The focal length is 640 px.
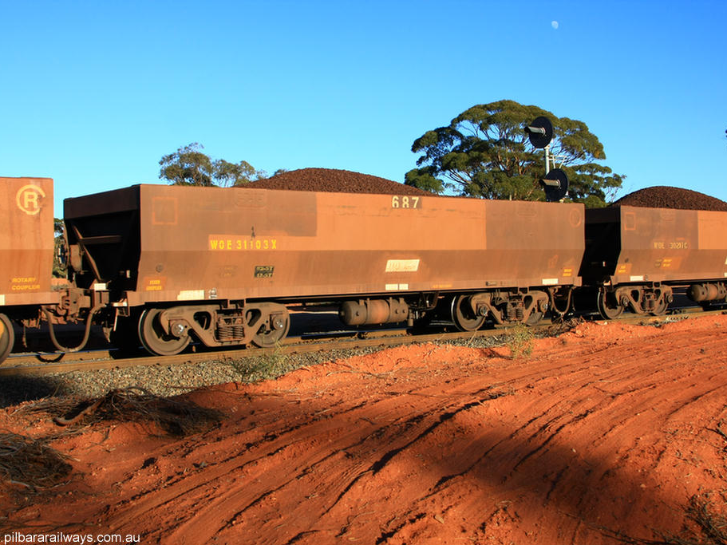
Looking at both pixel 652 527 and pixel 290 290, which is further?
pixel 290 290

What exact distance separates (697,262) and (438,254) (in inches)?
403

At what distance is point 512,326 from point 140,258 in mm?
8592

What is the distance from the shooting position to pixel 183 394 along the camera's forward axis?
7.45 meters

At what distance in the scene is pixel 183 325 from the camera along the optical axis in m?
11.5

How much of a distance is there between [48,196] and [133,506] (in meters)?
7.43

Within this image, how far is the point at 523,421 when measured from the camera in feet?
19.8

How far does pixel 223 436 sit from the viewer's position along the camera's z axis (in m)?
5.86

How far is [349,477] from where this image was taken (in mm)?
4746

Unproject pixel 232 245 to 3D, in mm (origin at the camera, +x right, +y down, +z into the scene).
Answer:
(-2353, -488, 11398)

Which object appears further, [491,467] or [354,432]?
[354,432]

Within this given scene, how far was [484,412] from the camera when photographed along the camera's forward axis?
20.1ft

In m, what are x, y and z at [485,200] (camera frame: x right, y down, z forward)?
(2.82, -1.66, 14.67)

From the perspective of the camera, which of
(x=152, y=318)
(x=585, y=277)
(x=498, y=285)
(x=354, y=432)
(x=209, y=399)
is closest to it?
(x=354, y=432)

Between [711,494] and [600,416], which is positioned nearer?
[711,494]

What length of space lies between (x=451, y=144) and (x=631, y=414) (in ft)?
125

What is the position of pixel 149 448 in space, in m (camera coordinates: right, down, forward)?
(-1.91, 1.57, 5.67)

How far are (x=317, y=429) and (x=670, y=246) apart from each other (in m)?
15.8

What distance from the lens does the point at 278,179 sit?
34.6 m

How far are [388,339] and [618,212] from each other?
27.1 feet

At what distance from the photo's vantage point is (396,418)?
6.17 meters

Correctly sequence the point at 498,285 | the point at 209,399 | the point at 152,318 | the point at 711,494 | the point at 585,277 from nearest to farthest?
the point at 711,494 < the point at 209,399 < the point at 152,318 < the point at 498,285 < the point at 585,277

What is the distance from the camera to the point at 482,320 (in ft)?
49.8
